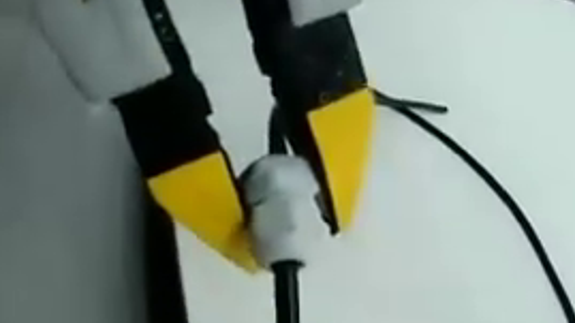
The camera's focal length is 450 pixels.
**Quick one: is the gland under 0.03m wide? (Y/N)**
Y

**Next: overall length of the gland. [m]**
0.028m

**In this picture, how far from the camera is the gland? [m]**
0.115m

